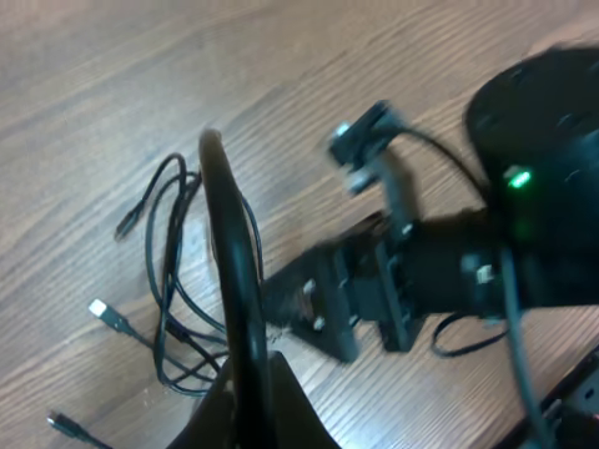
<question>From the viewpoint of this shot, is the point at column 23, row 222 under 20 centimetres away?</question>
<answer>No.</answer>
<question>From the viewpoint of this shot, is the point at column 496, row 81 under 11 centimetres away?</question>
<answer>No.</answer>
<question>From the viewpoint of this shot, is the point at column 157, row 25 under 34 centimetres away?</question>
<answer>No.</answer>
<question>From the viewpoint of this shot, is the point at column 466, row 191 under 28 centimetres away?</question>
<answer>No.</answer>
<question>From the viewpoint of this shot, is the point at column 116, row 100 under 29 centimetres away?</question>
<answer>No.</answer>
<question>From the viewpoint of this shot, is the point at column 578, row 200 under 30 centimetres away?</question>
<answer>Yes.</answer>
